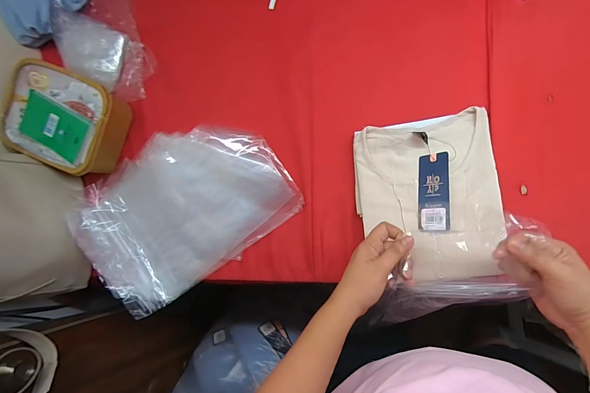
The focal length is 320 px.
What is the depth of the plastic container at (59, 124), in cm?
58.2
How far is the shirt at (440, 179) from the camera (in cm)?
48.4
